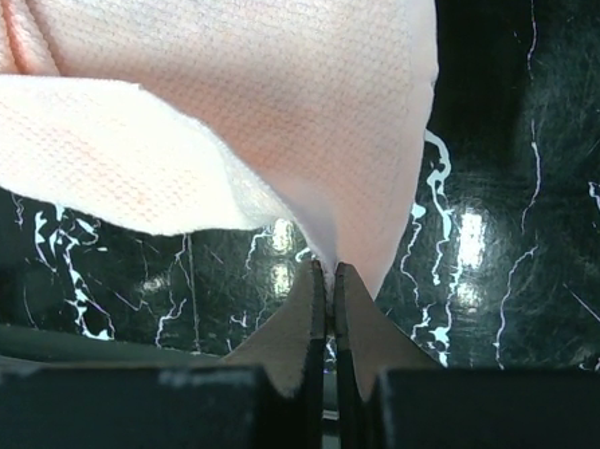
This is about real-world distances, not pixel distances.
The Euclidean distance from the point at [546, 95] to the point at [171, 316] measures 241 millimetres.
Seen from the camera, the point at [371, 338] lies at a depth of 91 millimetres.
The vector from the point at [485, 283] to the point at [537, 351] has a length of 46 millimetres.
